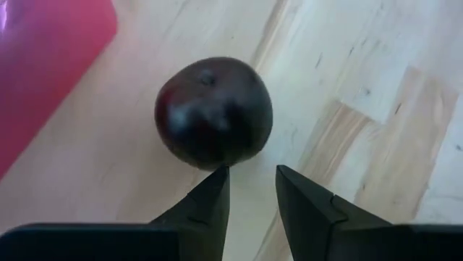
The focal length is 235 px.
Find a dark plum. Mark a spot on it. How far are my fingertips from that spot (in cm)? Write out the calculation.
Where the fingertips would meet: at (255, 173), depth ≈ 11.0 cm
Dark plum: at (214, 112), depth ≈ 9.7 cm
Forward = object depth - fingertip depth = 9.7 - 11.0 = -1.3 cm
Right of the fingertips ≈ -1.8 cm
Down from the fingertips ≈ -2.7 cm
Total distance = √(forward² + right² + down²) = √((-1.3)² + (-1.8)² + (-2.7)²) = 3.5 cm
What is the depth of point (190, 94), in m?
0.098
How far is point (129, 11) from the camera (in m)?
0.151
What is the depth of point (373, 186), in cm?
15.3
